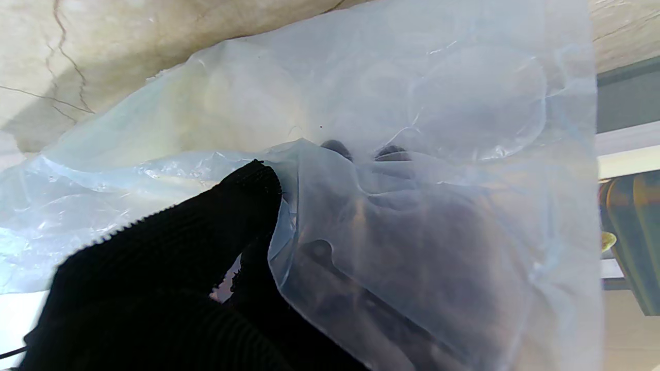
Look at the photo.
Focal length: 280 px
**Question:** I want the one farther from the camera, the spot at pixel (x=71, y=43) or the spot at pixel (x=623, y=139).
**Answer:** the spot at pixel (x=623, y=139)

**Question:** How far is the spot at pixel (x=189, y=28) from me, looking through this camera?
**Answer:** ~13.6 cm

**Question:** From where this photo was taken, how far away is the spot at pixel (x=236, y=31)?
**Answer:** ~14.5 cm

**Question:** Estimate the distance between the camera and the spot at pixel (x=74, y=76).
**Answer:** ~15.3 cm

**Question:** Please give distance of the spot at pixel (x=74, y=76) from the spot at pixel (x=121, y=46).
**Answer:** ~4.1 cm

